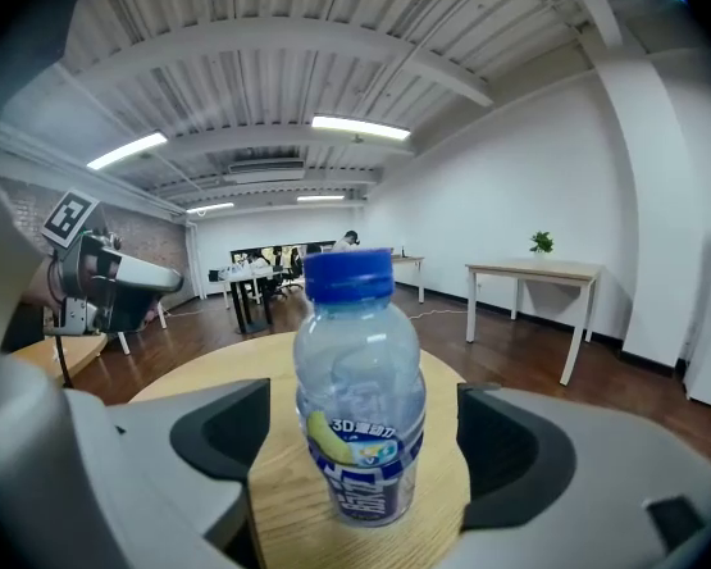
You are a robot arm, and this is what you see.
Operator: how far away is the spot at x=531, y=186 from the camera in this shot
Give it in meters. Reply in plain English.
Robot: I'd estimate 1.50 m.
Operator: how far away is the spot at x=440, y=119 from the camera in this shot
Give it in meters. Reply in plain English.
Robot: I'd estimate 2.25 m.
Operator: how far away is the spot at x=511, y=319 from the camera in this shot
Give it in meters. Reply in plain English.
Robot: I'd estimate 1.93 m.
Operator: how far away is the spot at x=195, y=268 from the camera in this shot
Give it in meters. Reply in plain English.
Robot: I'd estimate 4.77 m.
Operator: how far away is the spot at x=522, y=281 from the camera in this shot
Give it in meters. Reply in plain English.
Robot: I'd estimate 1.84 m.
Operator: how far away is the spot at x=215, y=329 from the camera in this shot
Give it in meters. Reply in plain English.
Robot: I'd estimate 2.50 m.
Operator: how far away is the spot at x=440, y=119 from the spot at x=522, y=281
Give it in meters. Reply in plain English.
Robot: approx 2.56 m
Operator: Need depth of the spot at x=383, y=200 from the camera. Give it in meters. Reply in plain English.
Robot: It's 4.45 m away.
